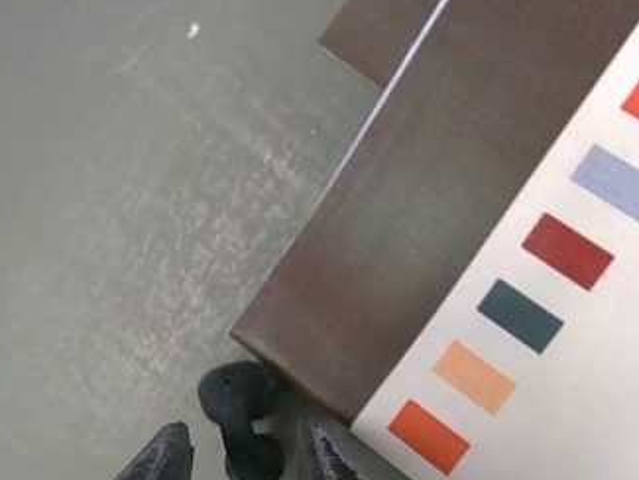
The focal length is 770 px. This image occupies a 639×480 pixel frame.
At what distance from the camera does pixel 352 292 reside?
5.99 inches

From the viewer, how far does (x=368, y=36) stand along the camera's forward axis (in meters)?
0.155

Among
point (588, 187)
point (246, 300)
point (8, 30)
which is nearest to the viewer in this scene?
point (588, 187)

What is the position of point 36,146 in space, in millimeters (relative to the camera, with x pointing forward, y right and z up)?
(183, -67, 22)

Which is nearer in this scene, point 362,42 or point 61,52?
point 362,42

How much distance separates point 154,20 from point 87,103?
2.4 centimetres

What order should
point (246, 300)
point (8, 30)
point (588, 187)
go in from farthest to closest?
point (8, 30)
point (246, 300)
point (588, 187)

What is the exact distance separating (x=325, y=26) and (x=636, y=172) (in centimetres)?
6.5

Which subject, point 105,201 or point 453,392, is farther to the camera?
point 105,201

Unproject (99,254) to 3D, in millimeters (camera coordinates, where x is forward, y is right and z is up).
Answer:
(175, -51, -3)

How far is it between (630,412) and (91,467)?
0.116 meters

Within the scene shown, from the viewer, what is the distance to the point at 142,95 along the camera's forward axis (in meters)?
0.173

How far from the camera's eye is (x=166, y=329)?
168 millimetres

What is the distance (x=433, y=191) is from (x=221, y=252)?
0.152 feet

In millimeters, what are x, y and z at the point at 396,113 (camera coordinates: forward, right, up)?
(152, 14, 24)

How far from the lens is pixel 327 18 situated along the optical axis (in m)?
0.159

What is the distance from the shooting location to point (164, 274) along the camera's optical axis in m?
0.169

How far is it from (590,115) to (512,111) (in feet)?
0.044

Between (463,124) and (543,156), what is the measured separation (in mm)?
16

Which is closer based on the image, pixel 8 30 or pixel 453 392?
pixel 453 392

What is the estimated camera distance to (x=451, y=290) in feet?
0.480

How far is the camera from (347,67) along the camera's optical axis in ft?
0.514

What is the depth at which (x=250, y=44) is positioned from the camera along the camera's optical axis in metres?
0.164
